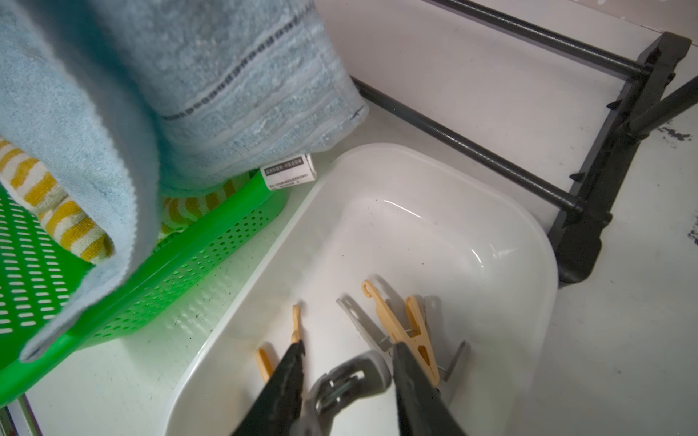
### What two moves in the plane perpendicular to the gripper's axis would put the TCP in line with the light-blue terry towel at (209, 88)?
Move 5.7 centimetres left and 8.7 centimetres up.

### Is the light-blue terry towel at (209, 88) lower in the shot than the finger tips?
No.

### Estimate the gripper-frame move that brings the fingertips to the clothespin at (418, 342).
Go 4.9 centimetres right, 6.5 centimetres down and 5.5 centimetres forward.

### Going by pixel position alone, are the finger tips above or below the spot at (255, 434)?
In the image, the finger tips are above the spot at (255, 434).

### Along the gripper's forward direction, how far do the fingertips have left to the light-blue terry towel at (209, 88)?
4.7 centimetres along the approach axis.

